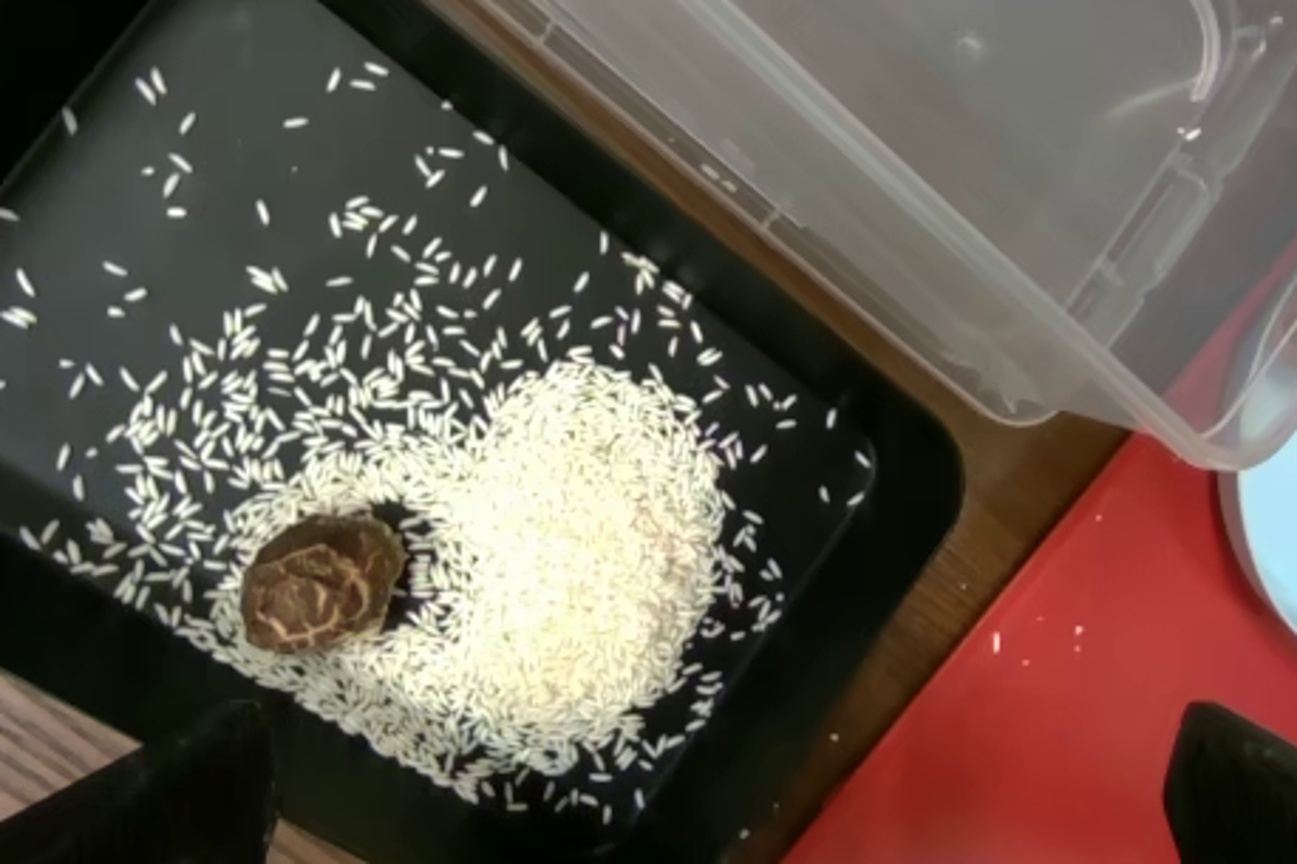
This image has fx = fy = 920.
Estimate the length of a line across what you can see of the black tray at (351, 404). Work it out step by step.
Real size ≈ 18.7 cm
Edges: (141, 734), (542, 106)
Apparent size = √((542 - 141)² + (734 - 106)²) = 745 px
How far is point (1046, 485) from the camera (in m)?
0.33
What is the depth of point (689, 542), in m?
0.29
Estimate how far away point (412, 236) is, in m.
0.26
